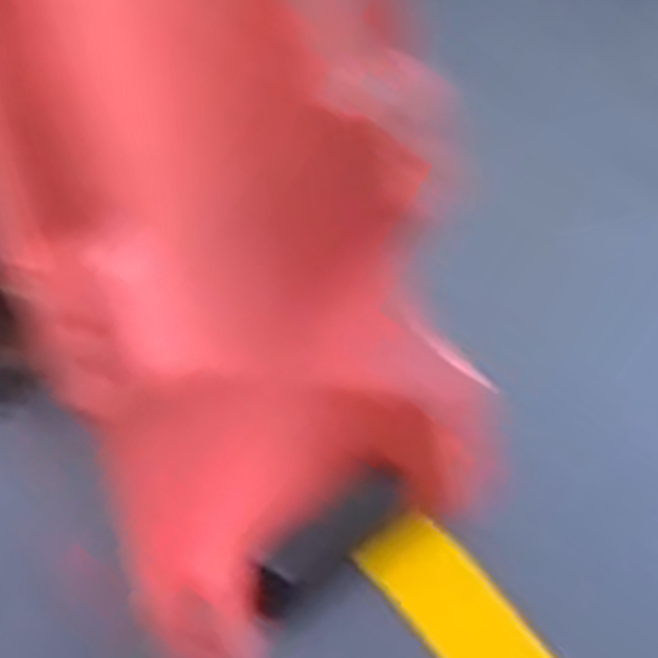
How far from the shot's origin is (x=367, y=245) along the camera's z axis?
132.9cm

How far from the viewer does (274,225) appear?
50.00 inches

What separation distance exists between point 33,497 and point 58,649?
0.621 feet

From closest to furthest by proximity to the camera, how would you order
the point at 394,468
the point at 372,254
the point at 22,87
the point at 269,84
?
the point at 22,87 → the point at 269,84 → the point at 372,254 → the point at 394,468

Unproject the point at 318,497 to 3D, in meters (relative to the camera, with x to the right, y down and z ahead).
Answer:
(-0.012, 0.173, 1.456)

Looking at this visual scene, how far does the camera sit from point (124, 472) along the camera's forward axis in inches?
51.09

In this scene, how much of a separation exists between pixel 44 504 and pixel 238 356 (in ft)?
1.673

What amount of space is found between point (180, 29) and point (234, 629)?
0.638 metres

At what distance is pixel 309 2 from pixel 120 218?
9.80 inches

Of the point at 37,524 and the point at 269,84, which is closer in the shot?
the point at 269,84

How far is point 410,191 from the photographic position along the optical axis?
133.1 centimetres

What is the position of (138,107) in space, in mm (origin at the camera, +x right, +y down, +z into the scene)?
(-160, -186, 1166)

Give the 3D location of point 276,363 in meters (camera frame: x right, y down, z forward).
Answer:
(-0.050, 0.032, 1.320)

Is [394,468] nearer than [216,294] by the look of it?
No

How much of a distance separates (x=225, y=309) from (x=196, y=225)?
0.088 meters

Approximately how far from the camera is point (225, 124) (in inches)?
47.75

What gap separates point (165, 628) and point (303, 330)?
330 millimetres

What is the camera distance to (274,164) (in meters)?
1.249

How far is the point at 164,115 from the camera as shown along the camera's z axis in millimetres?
1181

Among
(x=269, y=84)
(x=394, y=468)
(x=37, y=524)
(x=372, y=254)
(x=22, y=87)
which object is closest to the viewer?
(x=22, y=87)

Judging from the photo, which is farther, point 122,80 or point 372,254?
point 372,254

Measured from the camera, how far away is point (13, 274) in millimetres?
1190

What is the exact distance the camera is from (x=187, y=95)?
1.183 metres
